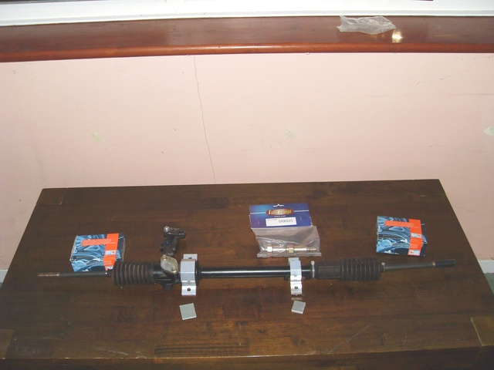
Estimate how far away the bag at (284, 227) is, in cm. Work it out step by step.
Edge pixels: (251, 229), (317, 229)
Real span ≈ 17.9 cm
Span in pixels = 317 - 251 = 66 px
Focal length ≈ 500 px
Depth = focal length * real span / span in pixels = 500 * 17.9 / 66 = 135.6 cm
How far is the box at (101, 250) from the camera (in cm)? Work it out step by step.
Edge pixels: (70, 254), (125, 250)
Real span ≈ 14.0 cm
Span in pixels = sqrt((125 - 70)^2 + (254 - 250)^2) = 55 px
Depth = focal length * real span / span in pixels = 500 * 14.0 / 55 = 127.3 cm
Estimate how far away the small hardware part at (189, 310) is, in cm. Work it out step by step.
Edge pixels: (186, 303), (189, 319)
Real span ≈ 3.7 cm
Span in pixels = sqrt((189 - 186)^2 + (319 - 303)^2) = 16 px
Depth = focal length * real span / span in pixels = 500 * 3.7 / 16 = 115.6 cm
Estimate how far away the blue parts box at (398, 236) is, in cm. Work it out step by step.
Edge pixels: (376, 237), (426, 237)
Real span ≈ 13.2 cm
Span in pixels = 426 - 376 = 50 px
Depth = focal length * real span / span in pixels = 500 * 13.2 / 50 = 132.0 cm
